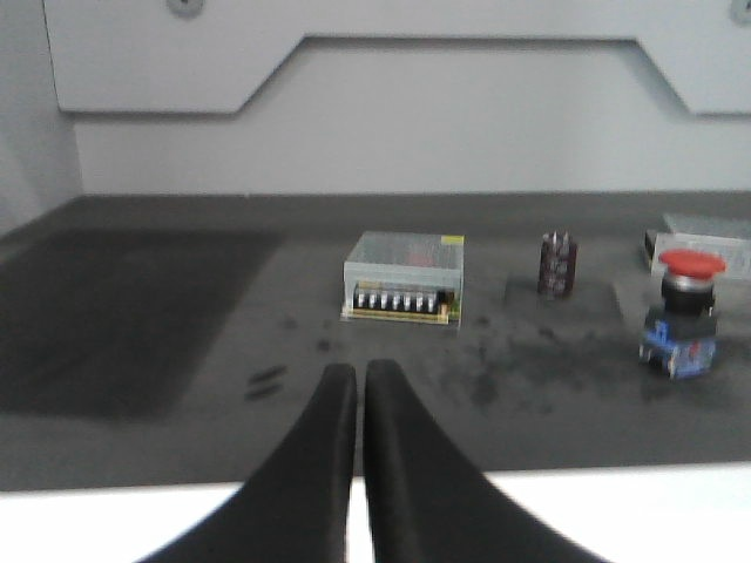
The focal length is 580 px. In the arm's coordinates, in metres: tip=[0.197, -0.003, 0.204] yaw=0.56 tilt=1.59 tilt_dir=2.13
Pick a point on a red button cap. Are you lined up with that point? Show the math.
Red button cap: at (687, 263)
Going straight down, the gripper lands: below the picture
Gap right in the picture ~ 0.216 m
Gap up in the picture ~ 0.245 m
Picture right, in the arm's axes = (cos(yaw), sin(yaw)) = (cos(0.56), sin(0.56)) = (0.847, 0.531)
Picture up, in the arm's axes = (-sin(yaw), cos(yaw)) = (-0.531, 0.847)
Move = gap right * picture right + gap up * picture up = 0.216 * (0.847, 0.531) + 0.245 * (-0.531, 0.847) = (0.053, 0.322) m
Goal = tip + move = (0.197, -0.003) + (0.053, 0.322) = (0.250, 0.319) m
Length of the move = sqrt(0.053**2 + 0.322**2) = 0.326 m
Lined up (within 0.02 m)? 0.326 >= 0.02, so no
